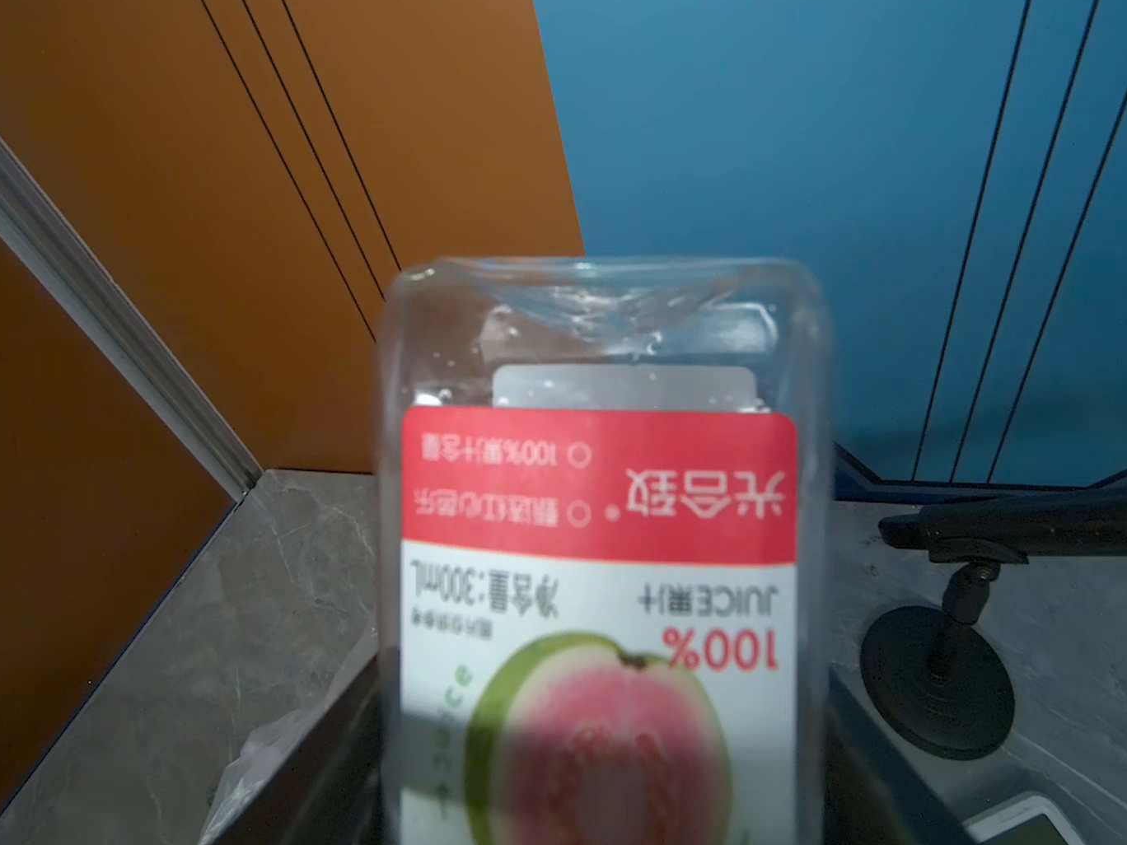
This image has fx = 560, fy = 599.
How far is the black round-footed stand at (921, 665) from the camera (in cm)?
46.2
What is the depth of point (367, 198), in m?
0.536
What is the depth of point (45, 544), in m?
0.641
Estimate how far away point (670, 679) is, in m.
0.064
